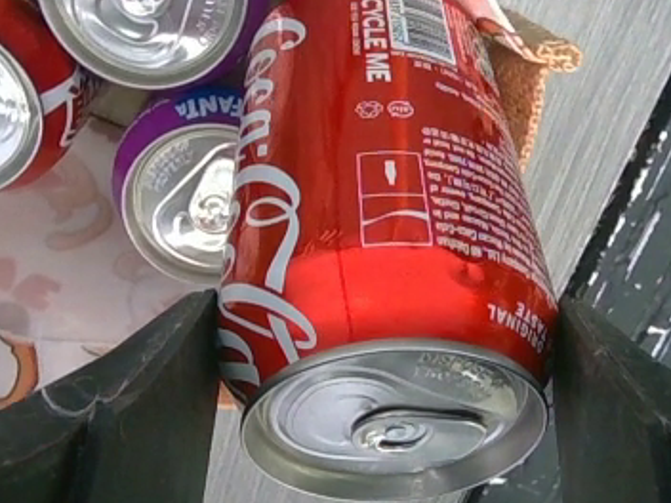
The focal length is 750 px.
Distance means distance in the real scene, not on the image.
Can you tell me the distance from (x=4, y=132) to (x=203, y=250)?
6.4 cm

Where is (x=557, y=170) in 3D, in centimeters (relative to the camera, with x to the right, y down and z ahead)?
(10.8, -3.9, 35.5)

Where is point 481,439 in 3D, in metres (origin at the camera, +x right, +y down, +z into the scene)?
(0.027, 0.035, 0.137)

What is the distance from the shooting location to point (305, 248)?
0.127 meters

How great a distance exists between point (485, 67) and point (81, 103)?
12.6cm

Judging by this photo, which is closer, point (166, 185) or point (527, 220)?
point (527, 220)

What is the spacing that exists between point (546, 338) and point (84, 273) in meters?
0.179

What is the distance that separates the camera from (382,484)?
0.486ft

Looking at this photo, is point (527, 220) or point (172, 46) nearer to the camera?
point (527, 220)

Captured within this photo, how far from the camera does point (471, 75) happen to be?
16.1 centimetres

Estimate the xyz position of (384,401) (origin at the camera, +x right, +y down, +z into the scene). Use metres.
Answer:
(0.008, 0.025, 0.128)

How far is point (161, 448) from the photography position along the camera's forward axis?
108 mm

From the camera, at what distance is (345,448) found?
13.9 centimetres

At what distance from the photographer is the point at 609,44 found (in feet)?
1.069

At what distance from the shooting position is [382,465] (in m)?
0.145

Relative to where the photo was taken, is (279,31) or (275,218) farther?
(279,31)

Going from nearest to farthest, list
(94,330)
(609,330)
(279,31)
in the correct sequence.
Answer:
(609,330) → (279,31) → (94,330)

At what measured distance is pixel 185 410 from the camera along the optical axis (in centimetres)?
11.9

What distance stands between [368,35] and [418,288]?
0.215 ft

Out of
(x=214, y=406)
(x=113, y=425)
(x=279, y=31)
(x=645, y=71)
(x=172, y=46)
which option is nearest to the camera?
(x=113, y=425)

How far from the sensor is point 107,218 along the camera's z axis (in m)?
0.285

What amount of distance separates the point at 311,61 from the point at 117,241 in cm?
14.1

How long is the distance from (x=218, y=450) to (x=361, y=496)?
0.958 ft
